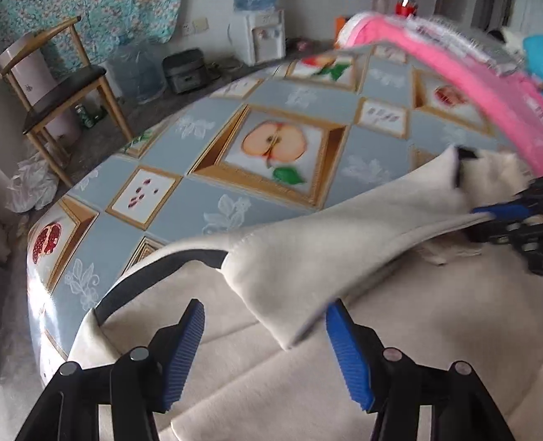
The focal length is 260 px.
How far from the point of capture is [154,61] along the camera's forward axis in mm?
1156

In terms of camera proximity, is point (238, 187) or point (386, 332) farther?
point (238, 187)

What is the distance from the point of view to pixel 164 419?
11.5cm

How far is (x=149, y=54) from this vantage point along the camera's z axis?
111.5cm

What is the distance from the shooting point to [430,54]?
1.196 ft

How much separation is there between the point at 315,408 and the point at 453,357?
104 mm

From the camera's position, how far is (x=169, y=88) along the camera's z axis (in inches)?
48.30

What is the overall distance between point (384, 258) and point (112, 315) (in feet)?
0.624

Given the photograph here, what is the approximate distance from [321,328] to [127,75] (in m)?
1.559

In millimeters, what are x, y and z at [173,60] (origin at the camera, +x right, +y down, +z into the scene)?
(-533, -918, 1160)

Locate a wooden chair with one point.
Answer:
[54, 96]

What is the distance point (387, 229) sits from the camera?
5.21 inches

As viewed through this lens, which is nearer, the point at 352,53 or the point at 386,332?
the point at 386,332

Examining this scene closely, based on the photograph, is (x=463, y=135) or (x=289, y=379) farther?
(x=463, y=135)

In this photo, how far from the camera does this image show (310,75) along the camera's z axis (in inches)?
13.73

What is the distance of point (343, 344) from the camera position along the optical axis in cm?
8.7

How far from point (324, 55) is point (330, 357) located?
17.67 inches

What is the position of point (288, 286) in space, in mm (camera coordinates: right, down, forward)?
(9, 33, 126)
